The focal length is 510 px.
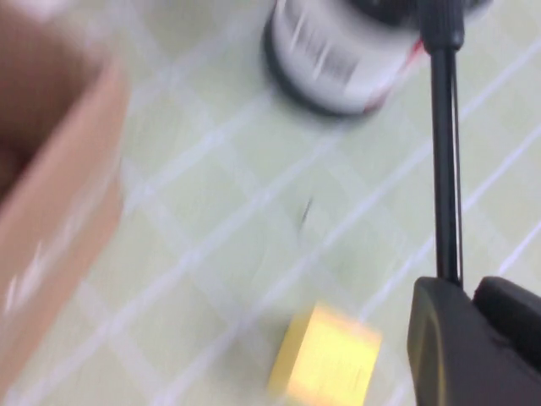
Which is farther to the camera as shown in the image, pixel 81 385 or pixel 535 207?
pixel 535 207

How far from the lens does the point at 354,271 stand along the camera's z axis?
293 millimetres

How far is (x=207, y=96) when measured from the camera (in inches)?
11.80

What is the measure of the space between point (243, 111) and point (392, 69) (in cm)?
8.7

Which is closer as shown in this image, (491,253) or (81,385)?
(81,385)

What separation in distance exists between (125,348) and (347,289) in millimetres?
122

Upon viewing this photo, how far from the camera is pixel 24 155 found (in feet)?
0.854

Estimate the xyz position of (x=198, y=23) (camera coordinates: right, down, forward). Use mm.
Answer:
(-42, -115, 310)

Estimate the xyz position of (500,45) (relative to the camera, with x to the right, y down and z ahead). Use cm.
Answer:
(16.3, -11.9, 36.2)

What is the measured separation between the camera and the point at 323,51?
0.272m

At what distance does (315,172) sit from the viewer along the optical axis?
30.5 centimetres

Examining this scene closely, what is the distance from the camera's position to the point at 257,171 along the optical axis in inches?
11.60

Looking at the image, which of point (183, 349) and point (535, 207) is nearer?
point (183, 349)

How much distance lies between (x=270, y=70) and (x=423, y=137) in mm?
106

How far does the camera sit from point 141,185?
0.277 m

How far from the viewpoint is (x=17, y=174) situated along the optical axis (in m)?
0.260

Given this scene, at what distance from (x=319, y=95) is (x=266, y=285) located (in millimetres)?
115

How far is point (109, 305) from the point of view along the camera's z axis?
255mm

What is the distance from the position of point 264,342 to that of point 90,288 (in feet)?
0.299

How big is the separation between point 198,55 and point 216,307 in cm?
14.9

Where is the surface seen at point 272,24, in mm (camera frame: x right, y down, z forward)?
(3, -112, 306)
